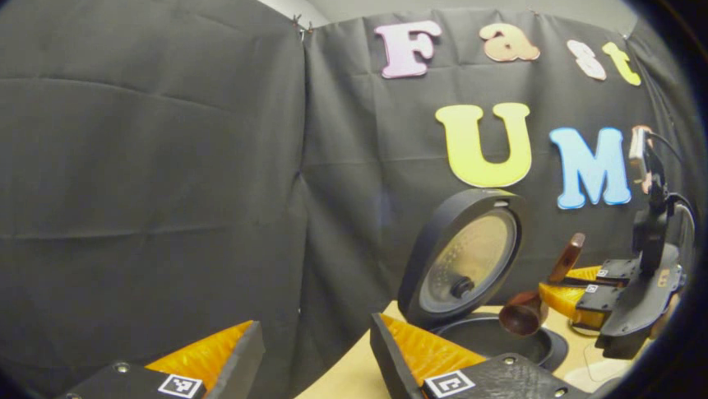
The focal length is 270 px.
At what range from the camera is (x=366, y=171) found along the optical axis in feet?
3.329

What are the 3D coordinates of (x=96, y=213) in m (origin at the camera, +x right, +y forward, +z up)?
(-0.608, 0.402, -0.047)

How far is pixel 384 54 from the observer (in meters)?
1.023

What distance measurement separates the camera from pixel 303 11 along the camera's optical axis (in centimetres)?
224.0

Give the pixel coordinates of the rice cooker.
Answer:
(488, 332)

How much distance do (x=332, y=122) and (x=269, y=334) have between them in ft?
3.314

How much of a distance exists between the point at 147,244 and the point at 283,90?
2.853 feet

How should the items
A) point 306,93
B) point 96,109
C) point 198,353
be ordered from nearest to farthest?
point 198,353, point 96,109, point 306,93

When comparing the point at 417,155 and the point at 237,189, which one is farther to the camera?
the point at 417,155

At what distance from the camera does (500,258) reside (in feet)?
1.411

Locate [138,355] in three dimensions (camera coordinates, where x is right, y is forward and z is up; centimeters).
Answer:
(-57.0, 41.8, -51.8)

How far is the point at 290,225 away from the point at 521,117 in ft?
3.318

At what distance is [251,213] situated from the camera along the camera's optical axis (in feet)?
2.755

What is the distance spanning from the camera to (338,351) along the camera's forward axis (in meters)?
1.047

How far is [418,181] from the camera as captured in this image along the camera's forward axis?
0.945m

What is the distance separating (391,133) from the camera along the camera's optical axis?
99.2cm

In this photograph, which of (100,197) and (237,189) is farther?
(237,189)

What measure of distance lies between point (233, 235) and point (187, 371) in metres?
0.765
